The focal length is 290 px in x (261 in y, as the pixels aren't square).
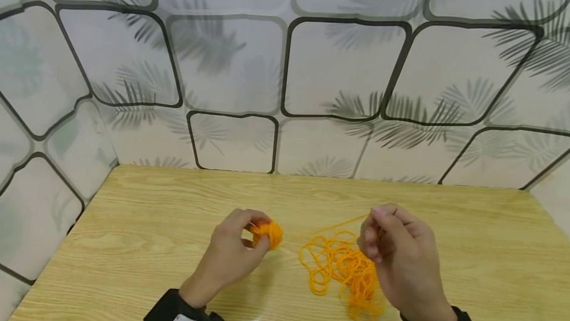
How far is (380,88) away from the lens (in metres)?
0.541

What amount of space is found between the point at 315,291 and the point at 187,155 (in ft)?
1.385

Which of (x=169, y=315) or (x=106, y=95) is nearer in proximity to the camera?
(x=169, y=315)

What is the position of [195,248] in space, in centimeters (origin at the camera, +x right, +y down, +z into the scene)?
(-17.2, 18.7, 54.2)

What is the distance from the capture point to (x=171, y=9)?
1.387 ft

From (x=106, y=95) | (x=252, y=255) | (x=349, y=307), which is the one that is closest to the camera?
(x=252, y=255)

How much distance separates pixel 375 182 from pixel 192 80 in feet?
1.594

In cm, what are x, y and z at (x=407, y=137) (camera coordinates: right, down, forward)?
(24.9, -5.2, 62.4)

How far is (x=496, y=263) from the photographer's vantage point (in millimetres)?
578

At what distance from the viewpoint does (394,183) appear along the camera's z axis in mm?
720

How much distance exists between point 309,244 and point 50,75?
0.575 m

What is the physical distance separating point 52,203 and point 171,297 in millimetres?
339

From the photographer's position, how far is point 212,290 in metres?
0.356

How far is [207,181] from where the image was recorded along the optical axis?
677 mm

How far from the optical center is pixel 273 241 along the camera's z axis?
441mm

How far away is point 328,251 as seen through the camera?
562 millimetres

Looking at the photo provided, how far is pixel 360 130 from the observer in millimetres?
613

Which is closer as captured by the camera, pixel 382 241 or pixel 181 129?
pixel 382 241

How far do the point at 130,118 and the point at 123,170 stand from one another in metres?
0.172

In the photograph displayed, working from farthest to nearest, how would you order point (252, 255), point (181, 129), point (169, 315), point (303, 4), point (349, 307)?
point (181, 129) → point (349, 307) → point (303, 4) → point (252, 255) → point (169, 315)

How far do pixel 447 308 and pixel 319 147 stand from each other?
16.02 inches

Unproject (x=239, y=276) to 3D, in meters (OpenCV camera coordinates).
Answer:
(-0.060, 0.168, 0.374)

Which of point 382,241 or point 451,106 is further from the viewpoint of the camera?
point 451,106
